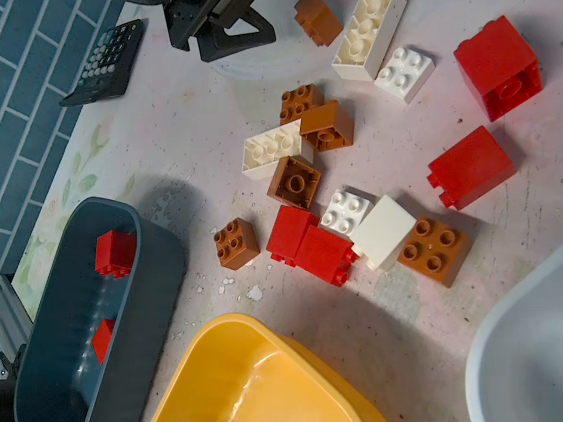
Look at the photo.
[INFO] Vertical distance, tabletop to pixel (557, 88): 0.0 cm
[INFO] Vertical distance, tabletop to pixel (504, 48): 3.0 cm
